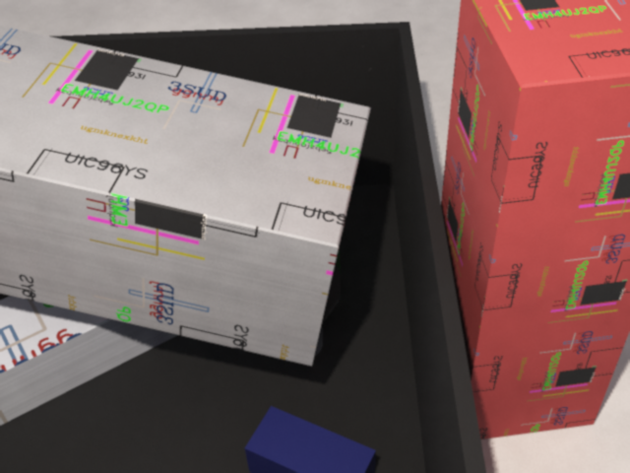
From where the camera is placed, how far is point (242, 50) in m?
0.456

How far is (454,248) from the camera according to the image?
1.185 feet

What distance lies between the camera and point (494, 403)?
375 millimetres

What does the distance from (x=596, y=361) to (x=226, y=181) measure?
18.4 cm

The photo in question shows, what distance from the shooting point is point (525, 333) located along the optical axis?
0.338 meters

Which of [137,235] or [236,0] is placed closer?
[137,235]

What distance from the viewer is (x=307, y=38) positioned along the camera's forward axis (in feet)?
1.479

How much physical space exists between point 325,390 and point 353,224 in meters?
0.125

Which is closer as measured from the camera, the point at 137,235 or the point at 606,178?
the point at 606,178

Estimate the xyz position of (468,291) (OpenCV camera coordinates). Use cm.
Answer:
(6.6, 2.4, 34.5)

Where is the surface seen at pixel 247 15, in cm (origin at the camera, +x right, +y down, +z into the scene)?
(-5.9, -19.3, 69.6)

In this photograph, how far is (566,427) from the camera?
399 mm

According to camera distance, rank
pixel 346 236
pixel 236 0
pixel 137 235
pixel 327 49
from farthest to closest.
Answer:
pixel 236 0, pixel 346 236, pixel 327 49, pixel 137 235

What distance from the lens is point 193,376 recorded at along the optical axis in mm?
428

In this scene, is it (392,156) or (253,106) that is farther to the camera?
(392,156)

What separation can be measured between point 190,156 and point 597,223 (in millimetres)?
166

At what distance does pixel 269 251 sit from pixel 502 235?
0.092 meters

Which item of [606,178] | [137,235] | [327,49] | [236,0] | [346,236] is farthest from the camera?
[236,0]

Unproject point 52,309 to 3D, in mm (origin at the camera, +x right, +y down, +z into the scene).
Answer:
(-137, 38, 416)

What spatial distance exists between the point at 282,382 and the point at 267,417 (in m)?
0.041

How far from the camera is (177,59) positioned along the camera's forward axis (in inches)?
18.11

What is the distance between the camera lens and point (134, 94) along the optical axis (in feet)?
1.201

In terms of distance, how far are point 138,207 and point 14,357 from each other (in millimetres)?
131
